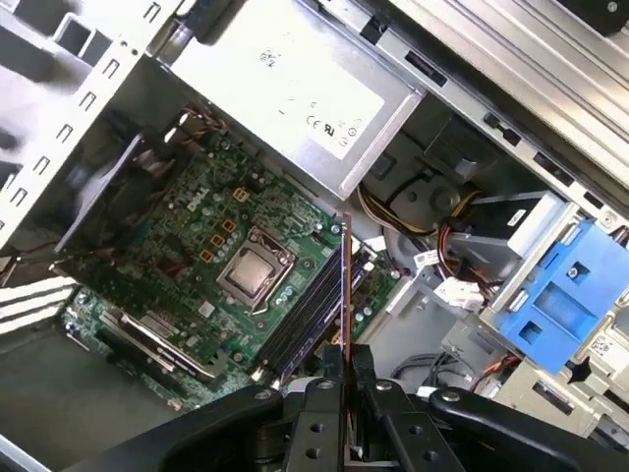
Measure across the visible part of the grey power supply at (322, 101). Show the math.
True size ~ 11.5 cm
Opposite edges: (226, 28), (383, 147)
Size in the image = sqrt((383 - 226)**2 + (147 - 28)**2) = 197 px
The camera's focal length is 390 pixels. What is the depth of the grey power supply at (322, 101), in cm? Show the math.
Distance from the camera = focal length * true size / size in the image = 390 * 11.5 / 197 = 22.8 cm
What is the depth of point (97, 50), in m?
0.35
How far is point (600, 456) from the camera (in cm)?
7.8
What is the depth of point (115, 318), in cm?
36.8
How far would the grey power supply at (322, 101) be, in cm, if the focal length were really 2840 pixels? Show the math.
Distance from the camera = focal length * true size / size in the image = 2840 * 11.5 / 197 = 165.8 cm
